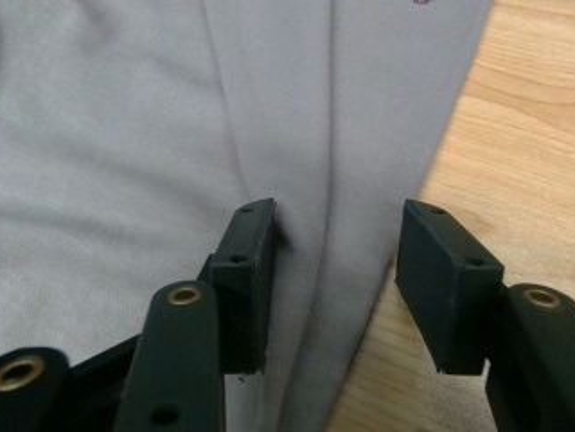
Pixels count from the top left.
Operator: how far away is the flat cloth near [101, 135] from the camera in this shot
In cm, please. Round it.
Robot: 14 centimetres
Operator: What's the camera depth reading for the spot at pixel [187, 197]? In cm, please. Round it.
Robot: 11 centimetres
Operator: Of the spot at pixel [529, 139] and the spot at pixel [78, 40], which is a longer way from the camera?
Robot: the spot at pixel [78, 40]
Operator: what depth is the spot at pixel [322, 395] at
In cm, please. Round it.
Robot: 10 centimetres
Operator: Checking: how far is the spot at pixel [322, 395] from the spot at pixel [187, 197]? In cm, please. Round it.
Robot: 6 centimetres
Operator: Which is at a greater distance from the camera, the spot at pixel [175, 411] or the spot at pixel [283, 63]?
Robot: the spot at pixel [283, 63]
